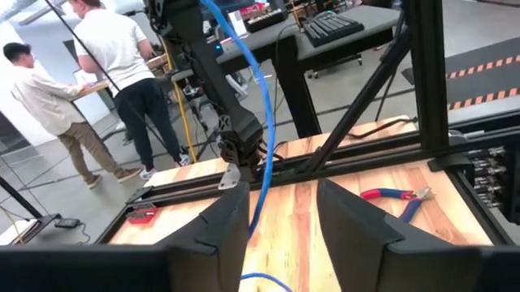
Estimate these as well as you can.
Q: The red-handled pliers: how far in front of the fingers, along the direction the hand points?
A: 26.0 centimeters
Q: am i left of the red-handled pliers
(yes/no)
A: Yes
Q: in gripper frame, up/down to the red-handled pliers?
A: Down 15.1 centimeters
